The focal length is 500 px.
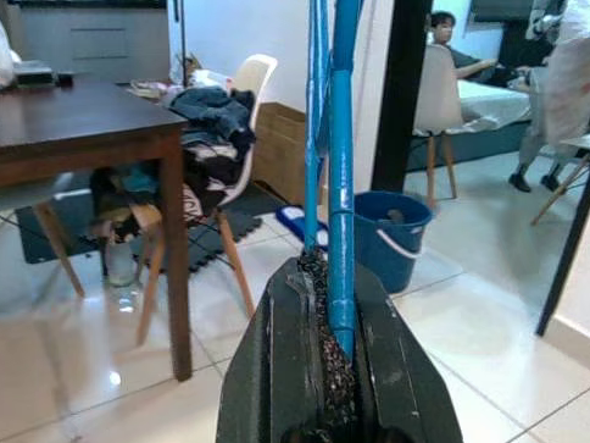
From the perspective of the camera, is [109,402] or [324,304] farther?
[109,402]

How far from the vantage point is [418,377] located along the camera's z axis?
0.246 ft

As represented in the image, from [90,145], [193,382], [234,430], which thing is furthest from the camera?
[193,382]

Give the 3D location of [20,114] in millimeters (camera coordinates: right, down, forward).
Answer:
(-554, -216, 960)

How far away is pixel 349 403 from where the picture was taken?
72 millimetres

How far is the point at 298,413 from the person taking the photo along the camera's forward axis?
6.8 cm

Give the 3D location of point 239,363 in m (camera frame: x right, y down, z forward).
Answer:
(-0.009, 0.022, 0.079)

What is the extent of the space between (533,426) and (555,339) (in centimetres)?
34.3

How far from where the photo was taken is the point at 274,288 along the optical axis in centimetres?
8.8

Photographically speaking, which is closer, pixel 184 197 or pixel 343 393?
pixel 343 393

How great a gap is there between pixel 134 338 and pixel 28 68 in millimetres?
772

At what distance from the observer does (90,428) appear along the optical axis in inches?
43.61

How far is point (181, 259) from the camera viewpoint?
1.108 metres

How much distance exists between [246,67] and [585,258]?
3.443 ft

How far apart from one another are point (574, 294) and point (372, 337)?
1526mm

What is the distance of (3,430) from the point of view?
1086mm

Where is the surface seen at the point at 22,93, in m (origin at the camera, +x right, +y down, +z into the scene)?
(-0.634, -0.298, 1.108)

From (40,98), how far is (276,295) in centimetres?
118.7

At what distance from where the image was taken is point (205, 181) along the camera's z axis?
3.849ft

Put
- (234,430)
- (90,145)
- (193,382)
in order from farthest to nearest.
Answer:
(193,382), (90,145), (234,430)

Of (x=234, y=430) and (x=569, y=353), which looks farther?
(x=569, y=353)

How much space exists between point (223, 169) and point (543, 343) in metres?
1.052

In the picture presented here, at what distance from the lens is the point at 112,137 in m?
0.902
